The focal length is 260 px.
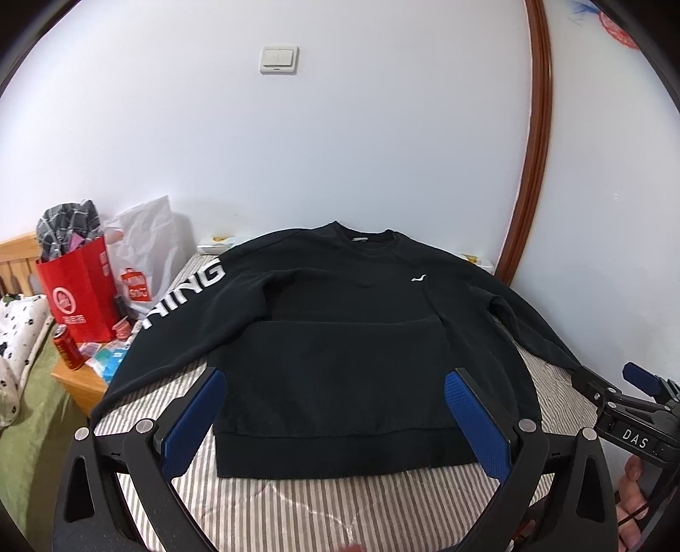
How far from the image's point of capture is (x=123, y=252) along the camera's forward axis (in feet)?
1.519

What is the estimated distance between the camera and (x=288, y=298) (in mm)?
472

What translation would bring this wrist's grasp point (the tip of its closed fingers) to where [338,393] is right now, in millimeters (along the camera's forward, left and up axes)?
(170, -3, -88)

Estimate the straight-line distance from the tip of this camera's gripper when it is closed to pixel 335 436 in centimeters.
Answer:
17.2

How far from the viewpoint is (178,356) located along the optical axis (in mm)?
323

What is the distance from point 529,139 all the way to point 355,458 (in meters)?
0.861

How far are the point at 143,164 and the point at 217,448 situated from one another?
672 millimetres

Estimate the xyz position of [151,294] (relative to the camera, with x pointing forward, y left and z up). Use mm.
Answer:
(541, 469, -5)

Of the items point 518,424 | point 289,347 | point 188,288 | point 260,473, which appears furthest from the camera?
point 188,288

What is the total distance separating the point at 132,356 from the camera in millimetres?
305

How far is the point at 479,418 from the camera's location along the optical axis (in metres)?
0.073

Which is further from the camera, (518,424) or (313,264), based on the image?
(313,264)

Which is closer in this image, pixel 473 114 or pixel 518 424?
pixel 518 424

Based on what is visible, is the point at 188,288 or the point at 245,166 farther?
the point at 245,166

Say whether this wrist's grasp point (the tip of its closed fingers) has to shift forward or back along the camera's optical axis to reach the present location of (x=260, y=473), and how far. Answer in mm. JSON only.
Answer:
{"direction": "forward", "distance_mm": 79}

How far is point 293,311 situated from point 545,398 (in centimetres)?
48.6

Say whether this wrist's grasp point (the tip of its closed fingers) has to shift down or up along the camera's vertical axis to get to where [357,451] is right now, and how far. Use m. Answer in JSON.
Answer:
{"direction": "down", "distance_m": 0.134}

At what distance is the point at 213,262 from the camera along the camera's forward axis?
531mm

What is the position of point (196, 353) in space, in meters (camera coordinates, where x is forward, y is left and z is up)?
(0.327, 0.200, -0.087)

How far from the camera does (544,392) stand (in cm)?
33.2

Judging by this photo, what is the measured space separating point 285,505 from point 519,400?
1.087ft

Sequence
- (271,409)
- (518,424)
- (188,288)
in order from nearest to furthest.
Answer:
(518,424)
(271,409)
(188,288)

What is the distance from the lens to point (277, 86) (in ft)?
1.421

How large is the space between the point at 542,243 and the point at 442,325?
19.82 inches

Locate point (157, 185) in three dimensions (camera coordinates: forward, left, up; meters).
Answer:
(0.517, 0.462, 0.279)

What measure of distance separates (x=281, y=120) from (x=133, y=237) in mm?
436

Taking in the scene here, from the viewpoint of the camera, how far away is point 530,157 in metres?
0.504
